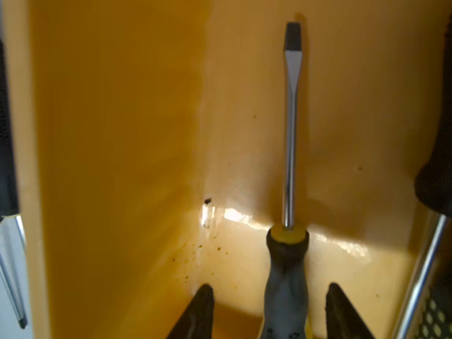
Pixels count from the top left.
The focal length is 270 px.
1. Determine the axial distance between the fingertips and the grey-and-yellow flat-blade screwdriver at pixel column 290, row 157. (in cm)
3.2
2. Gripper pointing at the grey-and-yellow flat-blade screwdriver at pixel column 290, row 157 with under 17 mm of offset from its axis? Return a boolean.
false
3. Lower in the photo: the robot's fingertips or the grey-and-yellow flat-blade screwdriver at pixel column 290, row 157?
the robot's fingertips
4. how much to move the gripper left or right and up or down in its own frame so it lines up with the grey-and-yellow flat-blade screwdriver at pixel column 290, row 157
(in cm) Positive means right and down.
0.9, -3.6
